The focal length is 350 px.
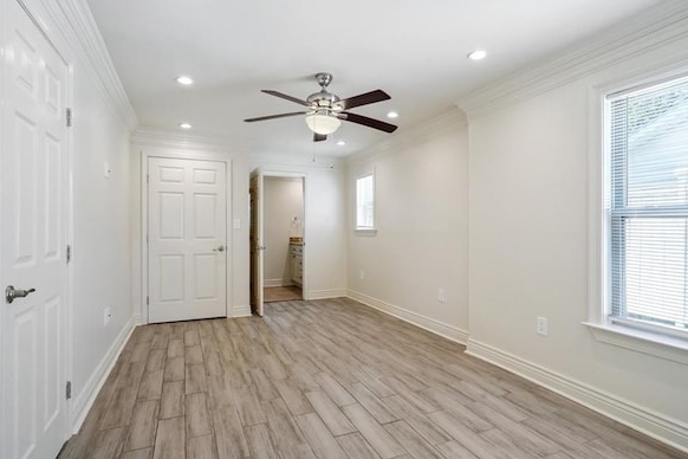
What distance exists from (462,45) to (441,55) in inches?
7.0

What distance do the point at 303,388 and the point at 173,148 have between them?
358cm

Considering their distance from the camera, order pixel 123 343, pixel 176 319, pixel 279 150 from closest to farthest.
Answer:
pixel 123 343 < pixel 176 319 < pixel 279 150

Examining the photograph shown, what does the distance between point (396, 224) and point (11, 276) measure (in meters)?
3.98

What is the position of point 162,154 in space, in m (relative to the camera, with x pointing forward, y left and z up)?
(4.63, 2.35, 0.98)

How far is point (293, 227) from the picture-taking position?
7.84 m

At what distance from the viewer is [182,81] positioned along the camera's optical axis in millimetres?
3028

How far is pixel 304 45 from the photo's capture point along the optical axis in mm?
2417

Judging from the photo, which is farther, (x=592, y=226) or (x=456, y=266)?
(x=456, y=266)

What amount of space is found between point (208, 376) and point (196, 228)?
239 centimetres

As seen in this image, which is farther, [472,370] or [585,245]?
[472,370]

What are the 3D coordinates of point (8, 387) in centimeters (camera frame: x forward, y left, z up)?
(139, 128, -60)

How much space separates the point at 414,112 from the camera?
12.5 feet

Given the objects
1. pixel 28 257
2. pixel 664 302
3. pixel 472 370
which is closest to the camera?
pixel 28 257

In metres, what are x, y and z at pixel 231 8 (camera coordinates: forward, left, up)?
(2.03, 0.65, 1.27)

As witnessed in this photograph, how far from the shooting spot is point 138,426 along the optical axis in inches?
86.6

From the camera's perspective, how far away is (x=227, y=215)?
16.2 ft

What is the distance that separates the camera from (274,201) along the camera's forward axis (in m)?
7.69

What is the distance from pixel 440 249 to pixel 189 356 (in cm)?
283

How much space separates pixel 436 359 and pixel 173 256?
3.53m

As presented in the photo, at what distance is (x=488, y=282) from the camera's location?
321 cm

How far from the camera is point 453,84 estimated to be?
3.06 m

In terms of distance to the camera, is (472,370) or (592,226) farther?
(472,370)
